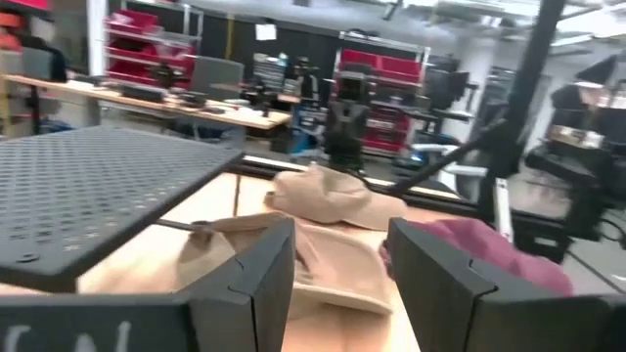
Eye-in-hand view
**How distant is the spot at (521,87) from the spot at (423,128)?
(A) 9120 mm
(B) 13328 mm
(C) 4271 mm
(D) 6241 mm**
C

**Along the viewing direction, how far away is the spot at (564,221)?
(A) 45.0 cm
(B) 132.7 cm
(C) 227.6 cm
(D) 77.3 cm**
D

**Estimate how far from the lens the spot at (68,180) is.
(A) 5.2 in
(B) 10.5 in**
B

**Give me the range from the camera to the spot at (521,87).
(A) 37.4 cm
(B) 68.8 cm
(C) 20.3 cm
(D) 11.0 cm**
B

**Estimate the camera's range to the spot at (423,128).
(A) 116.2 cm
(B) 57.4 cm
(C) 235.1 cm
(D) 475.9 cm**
D

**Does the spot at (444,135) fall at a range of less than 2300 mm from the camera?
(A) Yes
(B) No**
B

